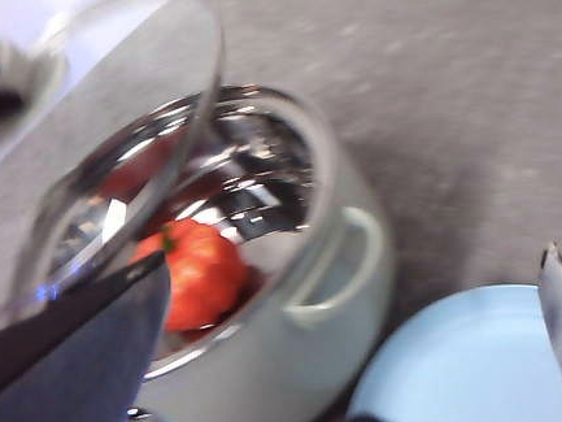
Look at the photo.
**Question:** Tell me the sideways distance I'd have to cover to line up with the lid at pixel (52, 213).
a) right 230 millimeters
b) left 230 millimeters
**Answer:** b

**Question:** If the gripper moves 430 millimeters in the direction it points, is it still short of the lid at pixel (52, 213), or not?
a) No
b) Yes
**Answer:** a

**Question:** Give the along-axis distance from the fingertip plane to the blue plate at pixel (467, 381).
a) 181 millimeters
b) 270 millimeters
c) 121 millimeters
d) 405 millimeters
**Answer:** a

**Question:** Please state the horizontal and vertical adjustment that aligns the gripper's axis with the blue plate.
a) right 72 millimeters; down 199 millimeters
b) left 72 millimeters; up 199 millimeters
c) left 72 millimeters; down 199 millimeters
d) right 72 millimeters; up 199 millimeters
**Answer:** a

